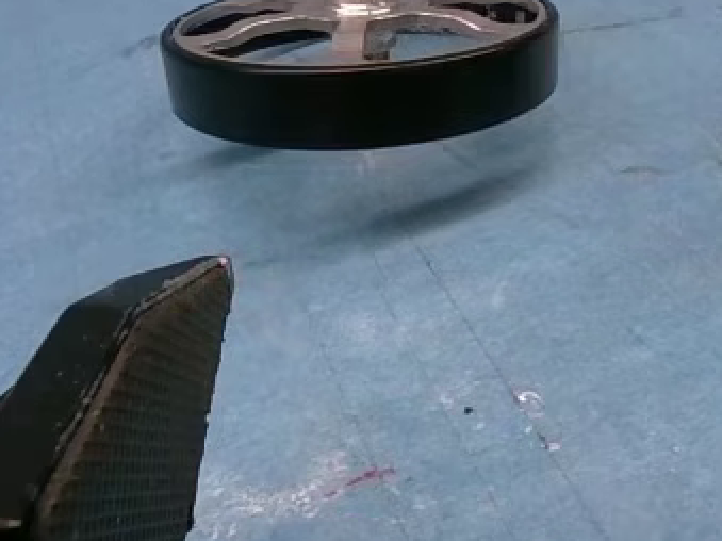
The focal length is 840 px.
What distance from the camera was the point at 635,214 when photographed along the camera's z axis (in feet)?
0.572

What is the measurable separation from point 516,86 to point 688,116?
0.188 feet

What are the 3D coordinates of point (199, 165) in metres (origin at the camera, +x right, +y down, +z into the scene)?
(-0.038, -0.025, 0.204)

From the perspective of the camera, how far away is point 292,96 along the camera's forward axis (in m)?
0.157

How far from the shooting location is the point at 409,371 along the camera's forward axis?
15.5cm

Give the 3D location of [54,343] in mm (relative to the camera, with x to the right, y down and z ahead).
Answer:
(-27, 7, 79)

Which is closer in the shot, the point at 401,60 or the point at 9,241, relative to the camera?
the point at 401,60

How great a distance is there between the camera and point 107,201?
7.81 inches

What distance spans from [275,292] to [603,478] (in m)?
0.073

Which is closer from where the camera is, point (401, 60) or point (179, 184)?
point (401, 60)

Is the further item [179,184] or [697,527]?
[179,184]

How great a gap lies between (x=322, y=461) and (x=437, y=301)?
0.130ft

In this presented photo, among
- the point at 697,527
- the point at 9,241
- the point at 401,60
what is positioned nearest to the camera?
the point at 697,527

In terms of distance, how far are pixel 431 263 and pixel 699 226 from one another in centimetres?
5.7

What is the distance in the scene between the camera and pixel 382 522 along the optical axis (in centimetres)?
13.5

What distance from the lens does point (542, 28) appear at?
0.555ft

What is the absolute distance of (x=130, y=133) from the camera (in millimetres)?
216

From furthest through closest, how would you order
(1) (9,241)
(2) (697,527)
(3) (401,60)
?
(1) (9,241)
(3) (401,60)
(2) (697,527)

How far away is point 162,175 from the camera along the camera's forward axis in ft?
0.666

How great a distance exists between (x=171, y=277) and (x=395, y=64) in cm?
7.8

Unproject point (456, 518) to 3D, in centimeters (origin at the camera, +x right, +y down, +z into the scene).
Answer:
(1.5, 3.9, 13.4)

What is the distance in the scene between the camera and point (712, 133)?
19.0 cm
